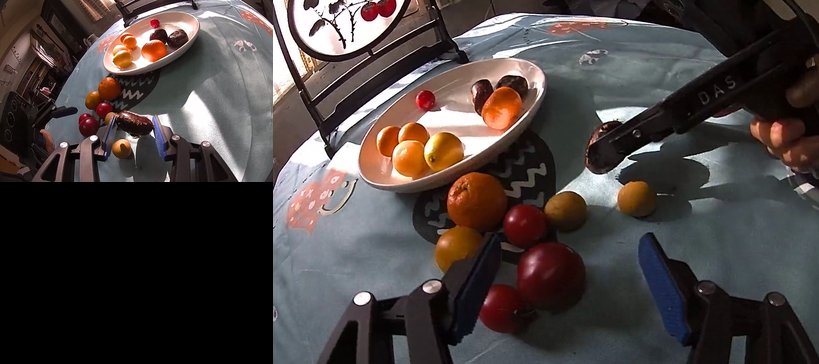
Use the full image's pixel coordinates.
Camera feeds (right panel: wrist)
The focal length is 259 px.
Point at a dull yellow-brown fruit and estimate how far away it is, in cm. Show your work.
Pixel: (565, 210)
Endpoints: (546, 220), (585, 203)
Size in the image = sqrt((585 - 546)^2 + (220 - 203)^2) = 43 px
Real size ≈ 2.9 cm
Depth = focal length * real size / size in the image = 259 * 2.9 / 43 = 17.5 cm
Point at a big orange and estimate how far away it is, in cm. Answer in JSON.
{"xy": [476, 201], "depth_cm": 17.2}
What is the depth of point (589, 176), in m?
0.215
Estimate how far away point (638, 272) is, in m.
0.149
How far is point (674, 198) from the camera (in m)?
0.183
